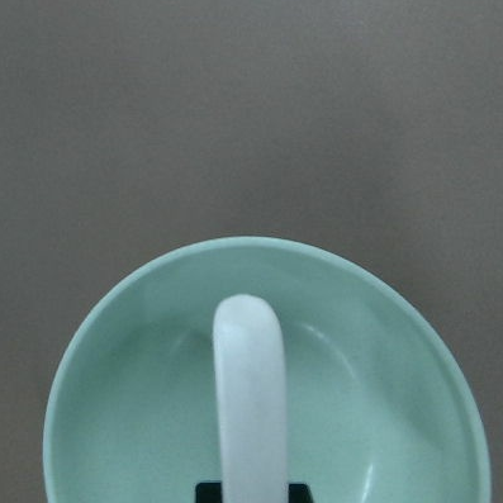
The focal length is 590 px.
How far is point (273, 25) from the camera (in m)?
0.25
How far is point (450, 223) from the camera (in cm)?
22.4
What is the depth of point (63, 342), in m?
0.25
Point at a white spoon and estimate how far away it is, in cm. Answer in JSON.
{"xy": [248, 401], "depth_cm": 12.7}
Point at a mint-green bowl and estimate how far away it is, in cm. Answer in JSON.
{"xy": [126, 401], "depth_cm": 22.1}
